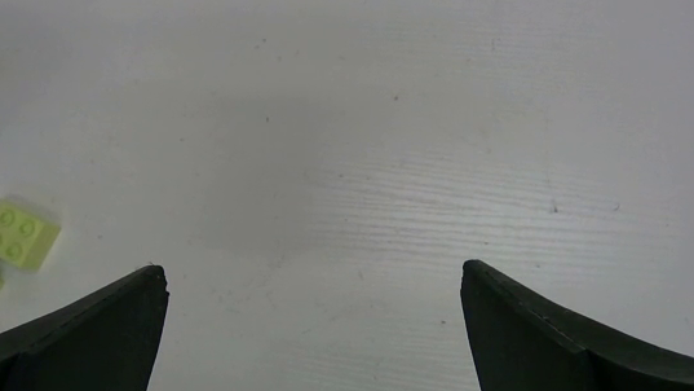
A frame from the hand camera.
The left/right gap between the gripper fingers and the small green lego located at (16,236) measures 8 inches left.
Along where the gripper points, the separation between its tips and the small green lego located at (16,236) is 4 inches.
